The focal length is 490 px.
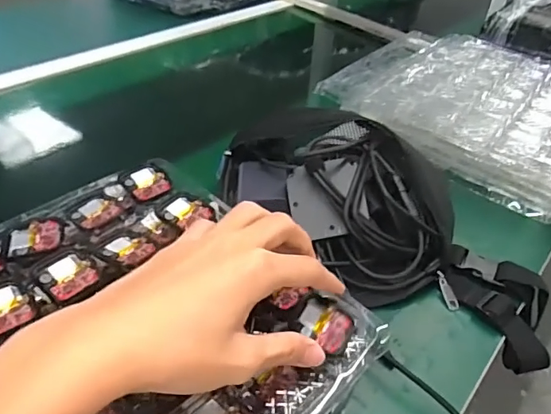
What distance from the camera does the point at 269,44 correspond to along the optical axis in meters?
1.317

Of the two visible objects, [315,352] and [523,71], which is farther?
[523,71]

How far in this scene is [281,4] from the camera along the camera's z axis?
1.154 m

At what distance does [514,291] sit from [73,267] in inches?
15.97

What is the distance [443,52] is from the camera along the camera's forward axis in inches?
29.43

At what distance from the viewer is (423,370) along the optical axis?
0.410 m

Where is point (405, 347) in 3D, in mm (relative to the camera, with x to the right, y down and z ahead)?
(119, 128, 430)

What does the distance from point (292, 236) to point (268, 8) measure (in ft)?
3.049

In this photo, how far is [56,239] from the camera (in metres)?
0.394

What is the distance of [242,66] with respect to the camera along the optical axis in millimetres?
1325

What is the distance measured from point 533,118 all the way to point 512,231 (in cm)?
14.7

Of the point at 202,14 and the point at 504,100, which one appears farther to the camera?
the point at 202,14

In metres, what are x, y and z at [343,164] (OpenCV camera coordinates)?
(0.069, -0.042, 0.482)

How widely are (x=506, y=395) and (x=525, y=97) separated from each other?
2.752ft

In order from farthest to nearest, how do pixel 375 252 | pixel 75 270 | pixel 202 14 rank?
1. pixel 202 14
2. pixel 375 252
3. pixel 75 270

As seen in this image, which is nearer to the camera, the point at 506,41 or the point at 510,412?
the point at 506,41

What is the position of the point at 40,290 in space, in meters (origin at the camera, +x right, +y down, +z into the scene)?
(-0.163, 0.059, 0.358)

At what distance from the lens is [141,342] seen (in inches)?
9.13

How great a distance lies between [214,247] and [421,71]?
50.5 cm

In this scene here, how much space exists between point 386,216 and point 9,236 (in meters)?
0.339

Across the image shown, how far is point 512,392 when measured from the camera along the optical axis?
3.773 feet

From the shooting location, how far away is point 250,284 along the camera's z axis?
10.43 inches

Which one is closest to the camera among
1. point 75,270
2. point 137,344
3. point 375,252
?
point 137,344
